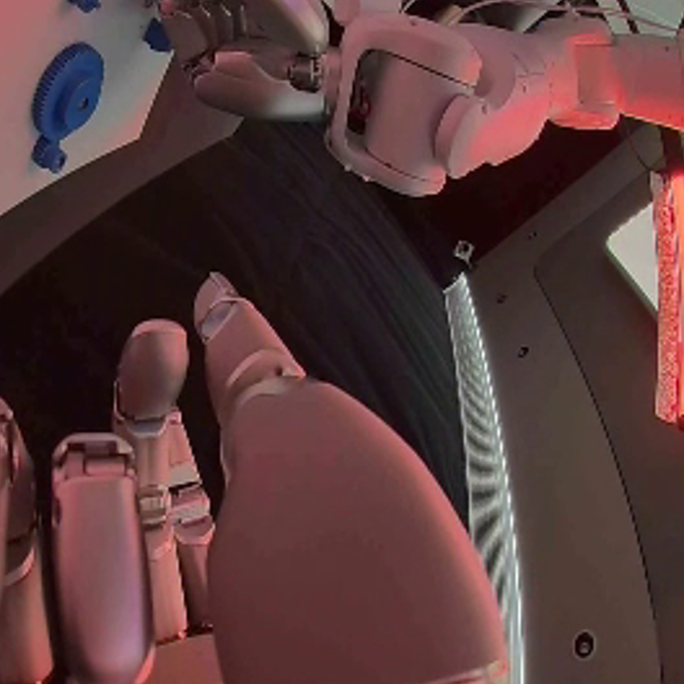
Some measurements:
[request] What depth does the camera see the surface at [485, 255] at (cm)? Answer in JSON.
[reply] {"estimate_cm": 309}
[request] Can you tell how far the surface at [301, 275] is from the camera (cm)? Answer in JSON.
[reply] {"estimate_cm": 128}
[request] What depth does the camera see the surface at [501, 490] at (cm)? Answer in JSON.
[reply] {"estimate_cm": 158}
